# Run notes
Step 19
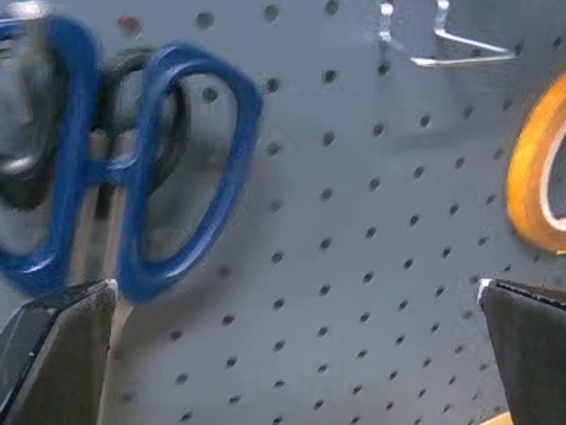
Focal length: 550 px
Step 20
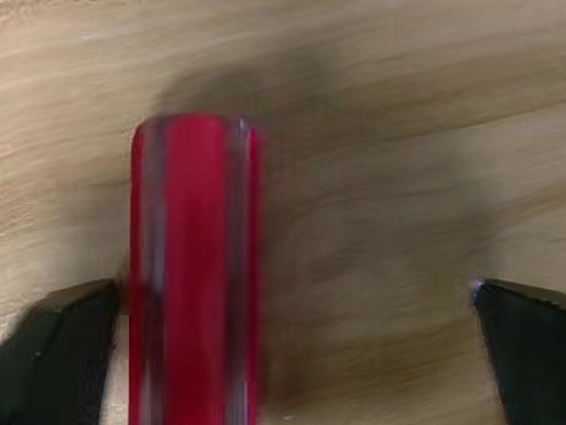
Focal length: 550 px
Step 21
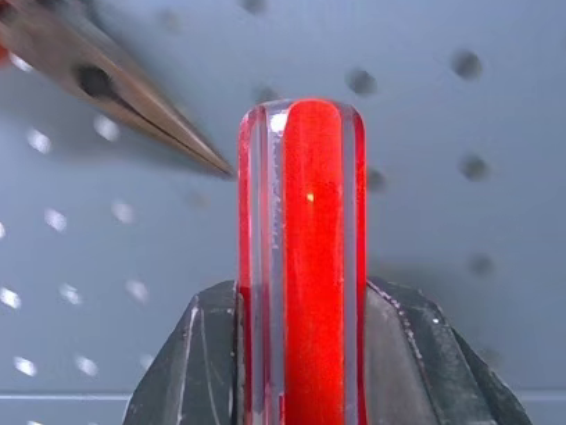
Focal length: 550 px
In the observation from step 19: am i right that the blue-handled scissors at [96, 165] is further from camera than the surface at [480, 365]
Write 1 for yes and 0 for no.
0

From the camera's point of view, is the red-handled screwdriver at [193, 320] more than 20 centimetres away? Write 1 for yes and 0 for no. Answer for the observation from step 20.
0

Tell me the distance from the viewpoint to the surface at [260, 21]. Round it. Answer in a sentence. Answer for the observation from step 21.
From where the picture was taken, the surface at [260, 21] is about 14 centimetres away.

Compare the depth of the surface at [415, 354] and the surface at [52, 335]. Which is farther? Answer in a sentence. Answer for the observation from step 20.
When the surface at [415, 354] and the surface at [52, 335] are compared by camera distance, the farther is the surface at [415, 354].

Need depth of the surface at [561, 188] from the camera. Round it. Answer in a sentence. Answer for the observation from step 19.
The estimated depth of the surface at [561, 188] from the camera is 31 centimetres.

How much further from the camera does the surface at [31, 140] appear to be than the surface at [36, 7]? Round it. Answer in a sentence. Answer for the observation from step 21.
Seen from the camera, the surface at [31, 140] lies further off than the surface at [36, 7] by about 3 centimetres.

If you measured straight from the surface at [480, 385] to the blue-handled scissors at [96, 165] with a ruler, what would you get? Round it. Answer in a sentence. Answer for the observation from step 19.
The direct distance between the surface at [480, 385] and the blue-handled scissors at [96, 165] works out to 30 centimetres.

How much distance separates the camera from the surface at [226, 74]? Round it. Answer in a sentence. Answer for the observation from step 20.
The range from the camera to the surface at [226, 74] is 12 centimetres.

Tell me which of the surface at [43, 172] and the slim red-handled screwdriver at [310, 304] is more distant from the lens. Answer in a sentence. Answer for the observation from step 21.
Of the surface at [43, 172] and the slim red-handled screwdriver at [310, 304], the one farther from the camera is the surface at [43, 172].

